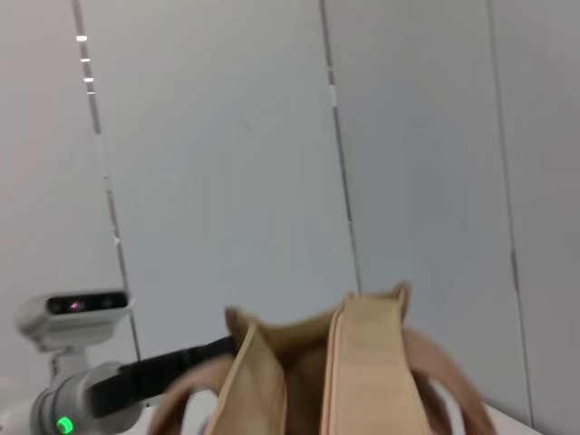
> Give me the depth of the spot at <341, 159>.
1002mm
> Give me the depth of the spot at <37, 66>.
824mm
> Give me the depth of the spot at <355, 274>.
1020mm
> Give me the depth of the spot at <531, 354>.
646mm
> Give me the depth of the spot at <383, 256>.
929mm
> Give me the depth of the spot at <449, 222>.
747mm
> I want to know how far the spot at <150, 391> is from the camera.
354mm
